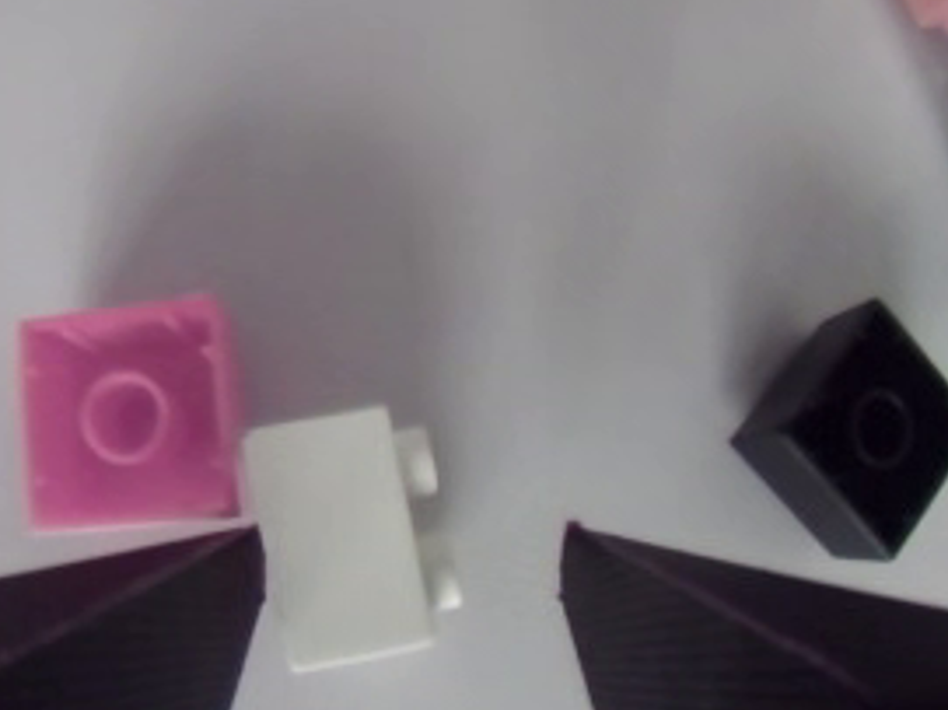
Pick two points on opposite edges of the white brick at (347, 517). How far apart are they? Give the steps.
Physical size ~ 3.2 cm
Endpoints: (327, 413), (375, 657)
Size in pixels = sqrt((375 - 327)**2 + (657 - 413)**2) = 249 px
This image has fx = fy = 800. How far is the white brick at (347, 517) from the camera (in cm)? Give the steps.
Distance from the camera = focal length * physical size / size in pixels = 800 * 3.2 / 249 = 10.3 cm
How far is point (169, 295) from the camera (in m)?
0.13
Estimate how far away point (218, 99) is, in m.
0.14
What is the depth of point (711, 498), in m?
0.13
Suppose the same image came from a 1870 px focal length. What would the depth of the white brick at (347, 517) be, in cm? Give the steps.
Distance from the camera = focal length * physical size / size in pixels = 1870 * 3.2 / 249 = 24.0 cm
